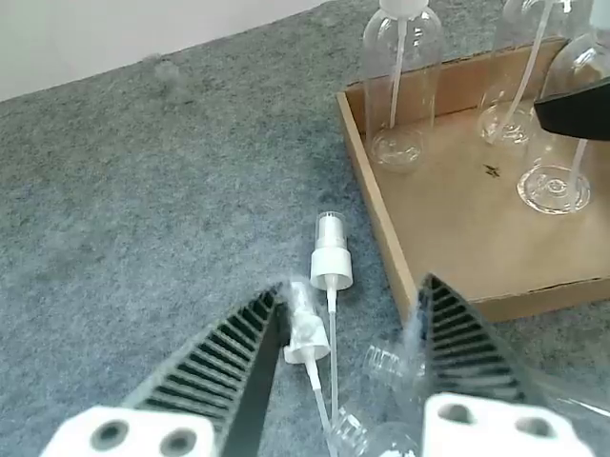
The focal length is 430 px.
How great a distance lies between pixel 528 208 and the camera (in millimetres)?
249

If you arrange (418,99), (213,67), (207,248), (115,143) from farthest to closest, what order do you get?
1. (213,67)
2. (115,143)
3. (207,248)
4. (418,99)

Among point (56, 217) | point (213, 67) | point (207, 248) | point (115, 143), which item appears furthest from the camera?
point (213, 67)

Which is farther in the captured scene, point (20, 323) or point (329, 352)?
point (20, 323)

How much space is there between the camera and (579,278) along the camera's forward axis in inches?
8.77

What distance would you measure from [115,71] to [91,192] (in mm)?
140

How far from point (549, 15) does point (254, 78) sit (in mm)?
216

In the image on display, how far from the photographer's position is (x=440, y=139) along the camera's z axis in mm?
287

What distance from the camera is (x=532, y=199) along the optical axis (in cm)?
25.2

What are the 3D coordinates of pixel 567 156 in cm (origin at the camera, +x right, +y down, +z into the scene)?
(16.1, -4.4, 26.4)

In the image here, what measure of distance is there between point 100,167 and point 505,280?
0.284 metres

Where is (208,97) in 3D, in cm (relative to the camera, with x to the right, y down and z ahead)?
(-7.7, -10.6, 34.9)

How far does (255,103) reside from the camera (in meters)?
0.337

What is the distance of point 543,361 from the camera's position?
0.205 m

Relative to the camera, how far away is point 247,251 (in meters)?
0.262

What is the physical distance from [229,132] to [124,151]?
0.082m

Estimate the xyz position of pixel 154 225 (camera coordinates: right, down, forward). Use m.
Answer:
(-0.098, -0.002, 0.284)

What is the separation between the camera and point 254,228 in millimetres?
271

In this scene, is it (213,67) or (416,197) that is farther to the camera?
(213,67)

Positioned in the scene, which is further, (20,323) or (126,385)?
(20,323)

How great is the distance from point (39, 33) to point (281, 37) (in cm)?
19.9

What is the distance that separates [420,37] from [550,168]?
11.9 centimetres

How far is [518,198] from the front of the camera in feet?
0.832
